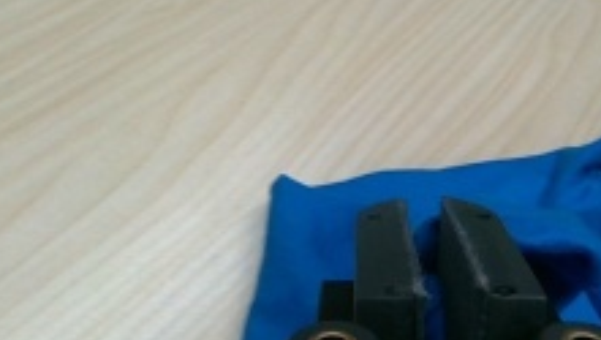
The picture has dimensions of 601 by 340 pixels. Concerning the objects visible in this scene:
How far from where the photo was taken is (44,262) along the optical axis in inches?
7.98

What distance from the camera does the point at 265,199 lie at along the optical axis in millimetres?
226

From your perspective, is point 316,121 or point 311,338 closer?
point 311,338

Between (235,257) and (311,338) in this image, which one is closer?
(311,338)

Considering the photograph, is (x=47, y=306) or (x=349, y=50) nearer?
(x=47, y=306)

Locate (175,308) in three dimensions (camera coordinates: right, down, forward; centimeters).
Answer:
(-4.0, 4.5, 19.4)

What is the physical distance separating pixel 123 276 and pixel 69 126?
74mm

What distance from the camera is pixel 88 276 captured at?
20.0 centimetres

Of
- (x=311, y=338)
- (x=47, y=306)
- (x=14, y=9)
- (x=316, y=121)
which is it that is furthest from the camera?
(x=14, y=9)

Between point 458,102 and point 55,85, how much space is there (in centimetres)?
17.4

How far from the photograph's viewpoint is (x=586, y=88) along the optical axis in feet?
0.95

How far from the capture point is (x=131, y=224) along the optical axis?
215 mm

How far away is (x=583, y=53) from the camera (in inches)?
12.15

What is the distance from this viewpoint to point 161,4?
0.30 meters

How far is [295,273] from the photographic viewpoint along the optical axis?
0.19 m

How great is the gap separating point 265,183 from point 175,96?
0.197 ft

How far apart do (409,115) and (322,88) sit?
4.1 cm

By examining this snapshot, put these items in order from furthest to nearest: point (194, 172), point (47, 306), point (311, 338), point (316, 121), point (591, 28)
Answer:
point (591, 28), point (316, 121), point (194, 172), point (47, 306), point (311, 338)

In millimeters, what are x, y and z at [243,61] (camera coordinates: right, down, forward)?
(-25, -49, 278)

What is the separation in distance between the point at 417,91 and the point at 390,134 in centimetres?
3.4

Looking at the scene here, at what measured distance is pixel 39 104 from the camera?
25.1cm

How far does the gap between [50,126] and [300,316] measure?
0.13 meters

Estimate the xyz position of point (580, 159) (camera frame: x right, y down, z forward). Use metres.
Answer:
(0.107, -0.004, 0.217)
